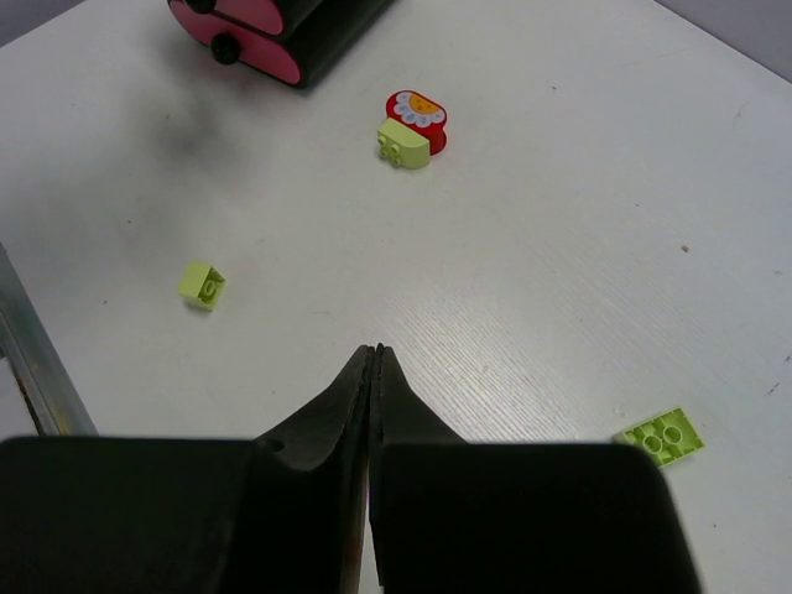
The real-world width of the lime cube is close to 35 millimeters.
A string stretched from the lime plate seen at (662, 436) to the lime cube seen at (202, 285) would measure 374 millimeters.
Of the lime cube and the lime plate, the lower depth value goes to the lime plate.
